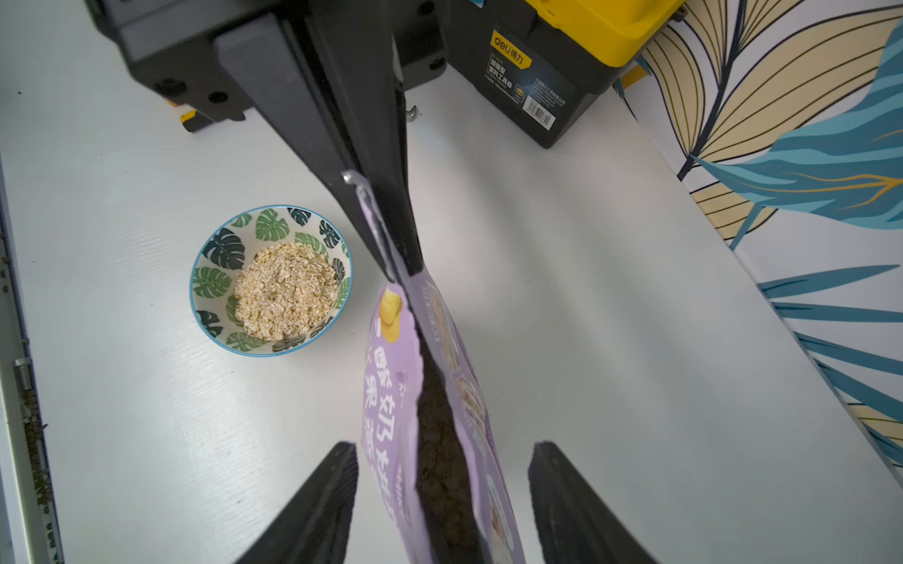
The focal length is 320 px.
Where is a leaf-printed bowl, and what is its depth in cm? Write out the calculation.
Position in the image: (258, 228)
Opposite edges: (265, 356), (276, 206)
Apparent size = √((276 − 265)² + (356 − 206)²) = 150 px
Real size ≈ 12.0 cm
Depth = focal length × real size ÷ apparent size = 320 × 12.0 ÷ 150 = 25.6 cm
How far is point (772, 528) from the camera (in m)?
0.312
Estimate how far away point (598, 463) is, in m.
0.306
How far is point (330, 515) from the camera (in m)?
0.075
